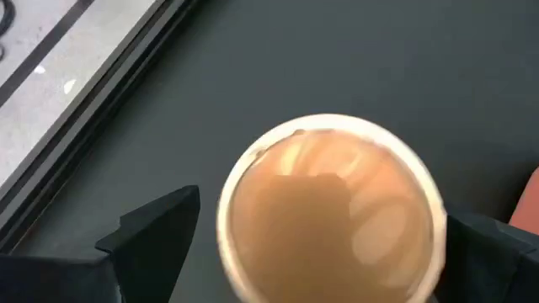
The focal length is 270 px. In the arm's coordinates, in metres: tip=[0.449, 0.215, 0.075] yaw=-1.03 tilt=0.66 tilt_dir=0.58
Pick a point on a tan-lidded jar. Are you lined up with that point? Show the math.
Tan-lidded jar: at (330, 211)
Where the gripper would land if lowered vertically: (297, 202)
Error right in the picture ≈ 0.008 m
Error up in the picture ≈ -0.007 m
Picture right, in the arm's axes = (cos(yaw), sin(yaw)) = (cos(-1.03), sin(-1.03)) = (0.515, -0.857)
Picture up, in the arm's axes = (-sin(yaw), cos(yaw)) = (0.857, 0.515)
Move = error right × picture right + error up × picture up = 0.008 × (0.515, -0.857) + (-0.007) × (0.857, 0.515) = (-0.002, -0.010) m
Goal = tip + move = (0.449, 0.215) + (-0.002, -0.010) = (0.447, 0.205) m
Length of the move = √((-0.002)² + (-0.010)²) = 0.010 m
Lined up (within 0.02 m)? 0.010 < 0.02, so yes
